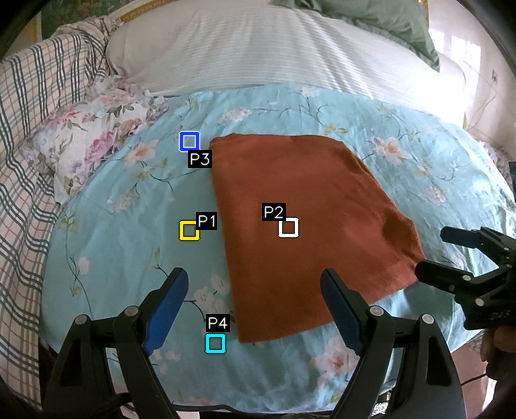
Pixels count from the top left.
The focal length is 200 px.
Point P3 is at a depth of 0.394 meters.
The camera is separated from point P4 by 0.168 meters.
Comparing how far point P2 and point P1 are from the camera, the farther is point P1.
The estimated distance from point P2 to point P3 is 0.307 meters.
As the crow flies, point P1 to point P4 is 0.149 meters.
